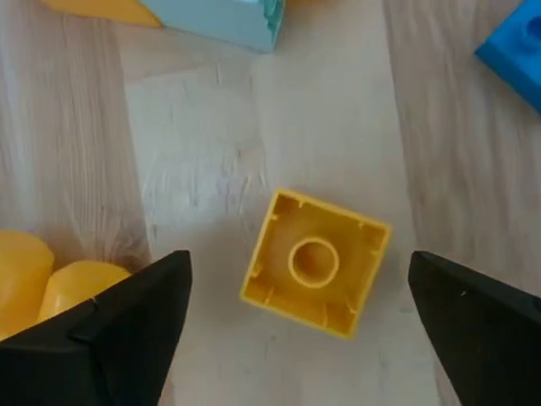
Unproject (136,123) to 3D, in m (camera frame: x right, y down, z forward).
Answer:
(-0.046, -0.027, 0.125)

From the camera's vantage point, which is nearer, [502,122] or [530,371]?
[530,371]

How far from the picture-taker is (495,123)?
11.1cm

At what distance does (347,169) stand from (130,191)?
0.074 metres

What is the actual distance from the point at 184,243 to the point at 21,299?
50mm

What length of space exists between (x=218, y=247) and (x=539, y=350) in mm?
89

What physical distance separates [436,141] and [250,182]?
0.060 m

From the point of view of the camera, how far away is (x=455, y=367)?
0.279ft

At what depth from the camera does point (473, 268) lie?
11.3cm

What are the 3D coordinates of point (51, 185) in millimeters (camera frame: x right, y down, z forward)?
(-78, -6, 129)

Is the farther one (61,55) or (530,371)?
(61,55)

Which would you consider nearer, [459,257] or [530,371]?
[530,371]

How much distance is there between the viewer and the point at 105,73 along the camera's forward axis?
12.6 cm

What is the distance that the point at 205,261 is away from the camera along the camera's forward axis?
123 mm

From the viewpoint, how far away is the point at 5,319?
4.09 inches

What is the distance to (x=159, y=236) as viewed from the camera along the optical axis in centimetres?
12.5

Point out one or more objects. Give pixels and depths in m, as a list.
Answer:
- longer yellow brick (6,276): 0.106 m

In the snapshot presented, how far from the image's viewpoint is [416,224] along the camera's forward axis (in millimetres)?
115
